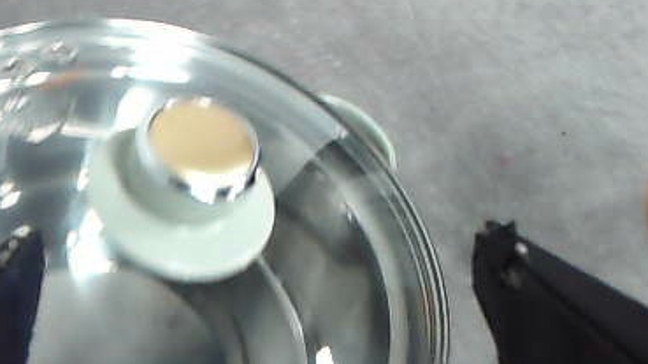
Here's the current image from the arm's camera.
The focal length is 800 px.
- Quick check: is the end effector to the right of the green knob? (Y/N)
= Y
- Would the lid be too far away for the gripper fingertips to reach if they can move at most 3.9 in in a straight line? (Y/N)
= Y
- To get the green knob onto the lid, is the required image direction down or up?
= down
